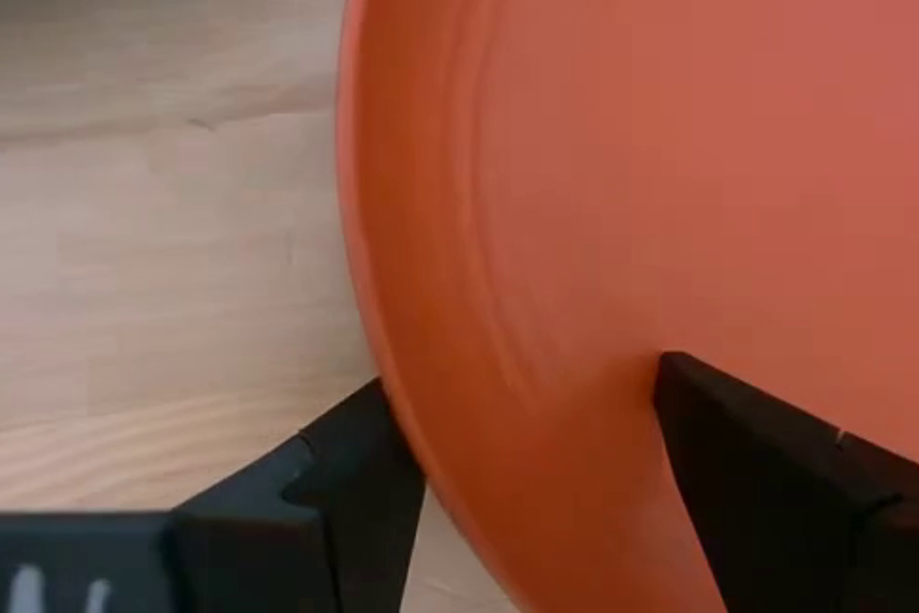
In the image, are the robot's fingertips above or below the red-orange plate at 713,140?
below

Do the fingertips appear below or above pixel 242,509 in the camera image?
above

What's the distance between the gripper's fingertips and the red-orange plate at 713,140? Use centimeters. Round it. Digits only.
5

